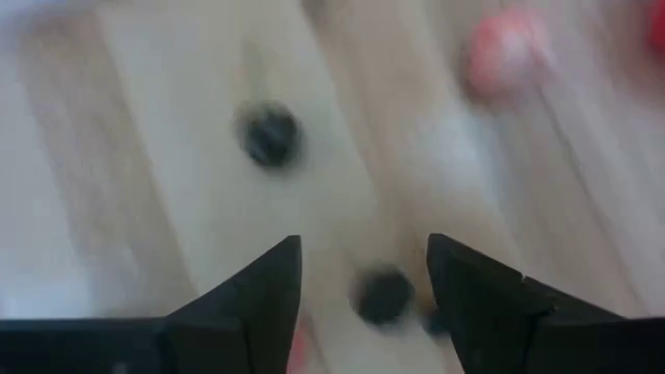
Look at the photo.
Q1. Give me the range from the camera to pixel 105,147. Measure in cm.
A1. 15.3 cm

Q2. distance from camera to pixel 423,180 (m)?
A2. 0.137 m

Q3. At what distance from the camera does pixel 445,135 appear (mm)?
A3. 137 mm

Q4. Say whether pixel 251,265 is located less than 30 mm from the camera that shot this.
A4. No

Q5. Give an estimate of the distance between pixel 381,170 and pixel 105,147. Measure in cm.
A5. 12.6 cm

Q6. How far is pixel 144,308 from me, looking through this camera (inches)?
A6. 5.8 in

